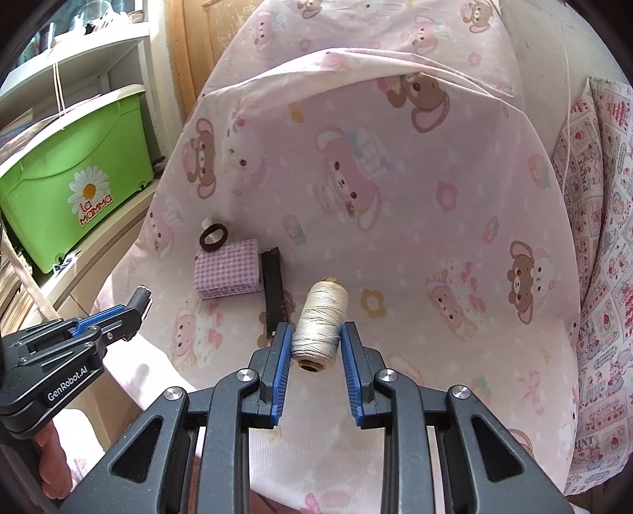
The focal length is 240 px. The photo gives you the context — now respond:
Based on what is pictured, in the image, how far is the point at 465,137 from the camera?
135mm

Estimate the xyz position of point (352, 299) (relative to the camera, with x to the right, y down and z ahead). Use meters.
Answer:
(0.035, 0.032, 0.235)

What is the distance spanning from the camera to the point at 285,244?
10.00 inches

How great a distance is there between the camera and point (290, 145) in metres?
0.198

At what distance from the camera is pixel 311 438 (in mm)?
143

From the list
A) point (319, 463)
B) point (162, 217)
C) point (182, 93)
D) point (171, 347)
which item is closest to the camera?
point (319, 463)

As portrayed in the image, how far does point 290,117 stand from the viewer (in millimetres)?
184

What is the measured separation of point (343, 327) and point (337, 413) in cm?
8.8

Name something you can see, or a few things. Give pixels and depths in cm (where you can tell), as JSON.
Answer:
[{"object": "stick", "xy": [273, 288], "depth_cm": 23.6}, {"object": "patterned printed fabric", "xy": [601, 237]}, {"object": "cream thread spool", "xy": [319, 324]}, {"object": "ring", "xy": [213, 236]}, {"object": "packet", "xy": [227, 273], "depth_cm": 23.4}]

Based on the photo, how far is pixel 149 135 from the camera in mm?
475

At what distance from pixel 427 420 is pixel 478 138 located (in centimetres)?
18.3

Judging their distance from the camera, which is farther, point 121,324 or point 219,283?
point 219,283

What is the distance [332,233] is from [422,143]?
4.52 inches

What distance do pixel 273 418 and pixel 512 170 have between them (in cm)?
23.6

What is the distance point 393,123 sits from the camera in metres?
0.147

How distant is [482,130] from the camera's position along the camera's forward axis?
12.7 cm

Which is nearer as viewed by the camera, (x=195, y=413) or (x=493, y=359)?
(x=195, y=413)

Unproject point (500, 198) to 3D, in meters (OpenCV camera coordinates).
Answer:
(0.161, -0.059, 0.161)
